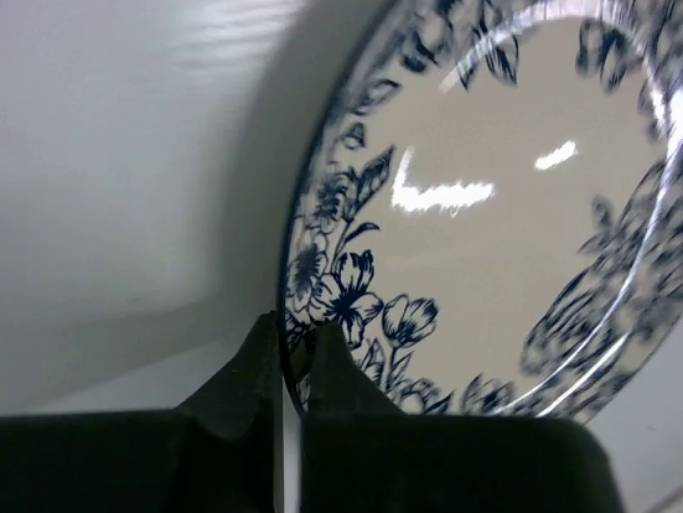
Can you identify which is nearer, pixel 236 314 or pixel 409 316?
pixel 236 314

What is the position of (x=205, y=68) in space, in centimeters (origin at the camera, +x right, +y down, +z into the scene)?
(-3.3, -4.5, 11.6)

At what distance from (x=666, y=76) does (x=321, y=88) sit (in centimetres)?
12.6

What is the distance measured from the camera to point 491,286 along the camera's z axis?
7.04 inches

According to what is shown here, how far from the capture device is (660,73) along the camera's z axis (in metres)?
0.169

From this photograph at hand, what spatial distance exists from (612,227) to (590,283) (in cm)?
2.5

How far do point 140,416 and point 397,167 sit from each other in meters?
0.116

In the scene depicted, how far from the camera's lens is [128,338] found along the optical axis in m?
0.132

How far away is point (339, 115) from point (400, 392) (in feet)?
0.342

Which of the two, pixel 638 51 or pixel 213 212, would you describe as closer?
pixel 213 212

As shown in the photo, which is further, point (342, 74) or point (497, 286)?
point (497, 286)

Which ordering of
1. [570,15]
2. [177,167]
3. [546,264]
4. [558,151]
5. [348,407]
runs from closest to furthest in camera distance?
[348,407] → [177,167] → [570,15] → [558,151] → [546,264]

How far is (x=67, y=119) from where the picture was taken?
0.351ft

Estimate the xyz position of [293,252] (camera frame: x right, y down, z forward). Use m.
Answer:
(-0.013, -0.001, 0.131)

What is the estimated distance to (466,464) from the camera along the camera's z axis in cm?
3.1

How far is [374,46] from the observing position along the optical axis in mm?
124

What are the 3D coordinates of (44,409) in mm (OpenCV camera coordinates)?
(-81, 42, 128)

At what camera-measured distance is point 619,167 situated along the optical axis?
0.597 ft

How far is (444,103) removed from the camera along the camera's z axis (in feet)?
0.451

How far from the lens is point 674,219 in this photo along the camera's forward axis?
0.210m

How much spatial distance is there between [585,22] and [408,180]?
0.071m

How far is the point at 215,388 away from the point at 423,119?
0.091 metres

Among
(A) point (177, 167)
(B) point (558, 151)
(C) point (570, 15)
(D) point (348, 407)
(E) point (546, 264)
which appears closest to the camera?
(D) point (348, 407)
